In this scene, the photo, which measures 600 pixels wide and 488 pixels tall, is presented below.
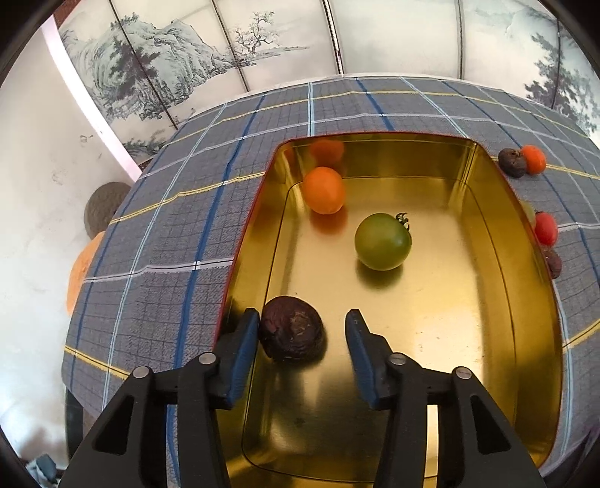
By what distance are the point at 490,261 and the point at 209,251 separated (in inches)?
9.22

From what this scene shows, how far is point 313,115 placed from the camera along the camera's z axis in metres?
0.30

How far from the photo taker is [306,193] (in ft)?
0.56

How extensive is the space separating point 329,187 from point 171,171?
29.0cm

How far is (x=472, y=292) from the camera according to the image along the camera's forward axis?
0.12 m

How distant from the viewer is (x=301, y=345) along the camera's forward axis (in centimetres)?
11.0

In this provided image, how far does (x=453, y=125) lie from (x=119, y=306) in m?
0.47

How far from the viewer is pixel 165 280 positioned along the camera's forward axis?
0.624ft

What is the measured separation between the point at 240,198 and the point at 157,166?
0.27 metres

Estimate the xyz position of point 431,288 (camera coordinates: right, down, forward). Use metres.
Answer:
(0.087, 0.022, 0.135)

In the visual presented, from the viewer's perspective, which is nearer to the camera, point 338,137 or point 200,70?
point 338,137

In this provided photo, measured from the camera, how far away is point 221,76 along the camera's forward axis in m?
0.82

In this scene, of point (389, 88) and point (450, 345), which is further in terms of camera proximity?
point (389, 88)

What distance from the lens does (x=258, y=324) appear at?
0.376ft

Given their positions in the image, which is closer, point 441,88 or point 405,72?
point 441,88

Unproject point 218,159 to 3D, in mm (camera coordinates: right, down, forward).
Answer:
(-114, -132, 288)

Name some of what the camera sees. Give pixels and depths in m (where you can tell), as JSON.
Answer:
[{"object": "green tomato", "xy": [383, 241], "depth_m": 0.127}, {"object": "orange fruit", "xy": [323, 190], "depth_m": 0.164}, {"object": "gold tin", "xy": [499, 323]}, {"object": "dark wrinkled passion fruit", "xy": [291, 333], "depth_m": 0.110}]

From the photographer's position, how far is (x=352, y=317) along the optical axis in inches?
4.17
